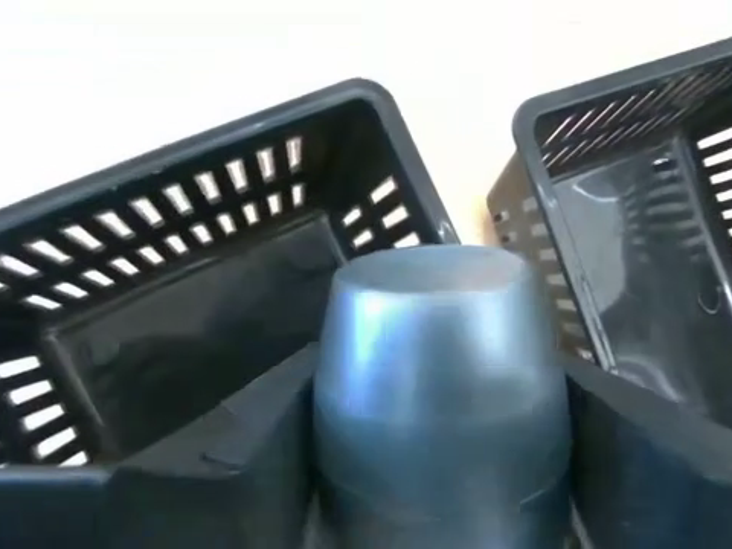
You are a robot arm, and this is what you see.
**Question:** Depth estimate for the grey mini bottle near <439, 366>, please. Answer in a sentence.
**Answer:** In this image, the depth of the grey mini bottle near <439, 366> is roughly 72 mm.

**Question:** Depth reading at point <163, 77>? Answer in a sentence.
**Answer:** From where the picture was taken, point <163, 77> is about 194 mm away.

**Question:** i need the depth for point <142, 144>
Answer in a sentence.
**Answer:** Point <142, 144> is at a depth of 189 mm.

